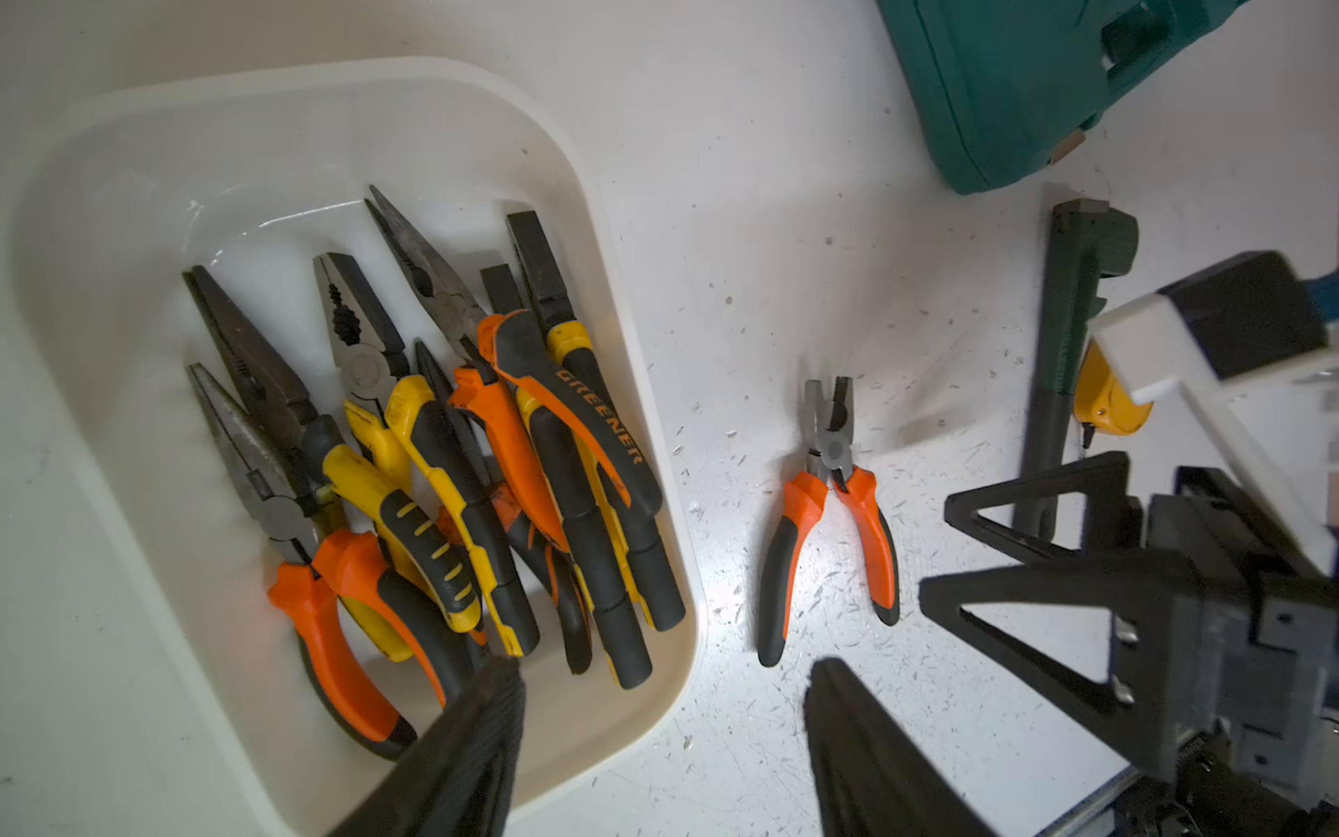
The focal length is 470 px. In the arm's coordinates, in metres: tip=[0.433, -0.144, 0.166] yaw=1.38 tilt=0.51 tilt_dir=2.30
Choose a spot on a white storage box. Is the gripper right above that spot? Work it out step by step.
White storage box: at (220, 172)
Spot straight below the gripper: (587, 534)
Error right in the image: about -0.124 m
Error up in the image: about 0.126 m
Image right, in the arm's axes = (cos(yaw), sin(yaw)) = (cos(1.38), sin(1.38)) = (0.190, 0.982)
Image up, in the arm's axes = (-sin(yaw), cos(yaw)) = (-0.982, 0.190)
Move = error right * image right + error up * image up = -0.124 * (0.190, 0.982) + 0.126 * (-0.982, 0.190) = (-0.147, -0.098) m
Goal = tip + move = (0.433, -0.144) + (-0.147, -0.098) = (0.286, -0.242) m
Length of the move = sqrt((-0.147)^2 + (-0.098)^2) = 0.177 m
Lined up (within 0.02 m)? 0.177 >= 0.02, so no
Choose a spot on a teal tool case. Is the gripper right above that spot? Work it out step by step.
Teal tool case: at (1015, 71)
Spot straight below the gripper: (587, 534)
Error right in the image: about 0.210 m
Error up in the image: about 0.199 m
Image right, in the arm's axes = (cos(yaw), sin(yaw)) = (cos(1.38), sin(1.38)) = (0.190, 0.982)
Image up, in the arm's axes = (-sin(yaw), cos(yaw)) = (-0.982, 0.190)
Move = error right * image right + error up * image up = 0.210 * (0.190, 0.982) + 0.199 * (-0.982, 0.190) = (-0.156, 0.244) m
Goal = tip + move = (0.433, -0.144) + (-0.156, 0.244) = (0.277, 0.100) m
Length of the move = sqrt((-0.156)^2 + 0.244^2) = 0.290 m
Lined up (within 0.02 m)? 0.290 >= 0.02, so no
